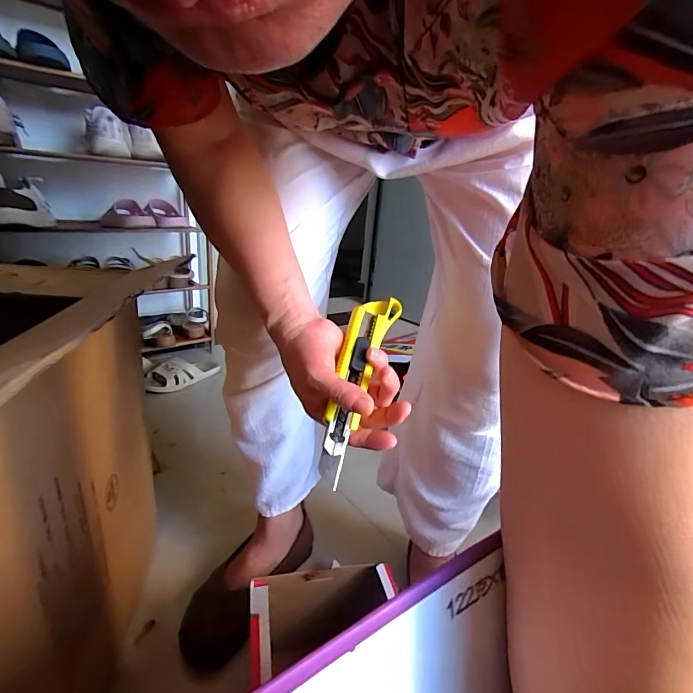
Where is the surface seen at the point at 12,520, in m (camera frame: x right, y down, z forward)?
(-0.228, 0.119, 0.273)

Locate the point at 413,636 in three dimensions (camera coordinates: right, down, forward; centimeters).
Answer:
(2.8, 12.0, 16.5)

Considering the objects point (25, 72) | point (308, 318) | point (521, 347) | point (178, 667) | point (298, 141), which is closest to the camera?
point (521, 347)

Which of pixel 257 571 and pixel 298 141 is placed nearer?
pixel 298 141

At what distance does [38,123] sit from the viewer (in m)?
1.012

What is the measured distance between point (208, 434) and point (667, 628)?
128.7 centimetres

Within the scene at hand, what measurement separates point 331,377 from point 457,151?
0.244 meters

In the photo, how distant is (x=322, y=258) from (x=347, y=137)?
0.123 m

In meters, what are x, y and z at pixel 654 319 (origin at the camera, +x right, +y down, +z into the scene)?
(0.082, -0.007, 0.106)

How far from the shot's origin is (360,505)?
0.770 m

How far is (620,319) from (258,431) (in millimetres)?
431

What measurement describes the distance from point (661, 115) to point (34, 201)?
4.035 feet

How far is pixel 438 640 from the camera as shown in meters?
0.173

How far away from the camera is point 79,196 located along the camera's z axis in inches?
45.50

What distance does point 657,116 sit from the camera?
0.096 m

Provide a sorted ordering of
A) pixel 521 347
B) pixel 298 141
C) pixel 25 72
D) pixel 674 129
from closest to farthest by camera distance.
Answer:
pixel 674 129, pixel 521 347, pixel 298 141, pixel 25 72

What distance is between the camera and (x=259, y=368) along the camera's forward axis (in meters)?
0.448

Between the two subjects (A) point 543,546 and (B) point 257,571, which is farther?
(B) point 257,571

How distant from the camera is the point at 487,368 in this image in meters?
0.350

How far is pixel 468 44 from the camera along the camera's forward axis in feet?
0.496

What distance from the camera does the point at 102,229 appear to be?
1168 millimetres

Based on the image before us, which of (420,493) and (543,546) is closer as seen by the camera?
(543,546)

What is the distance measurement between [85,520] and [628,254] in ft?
1.499
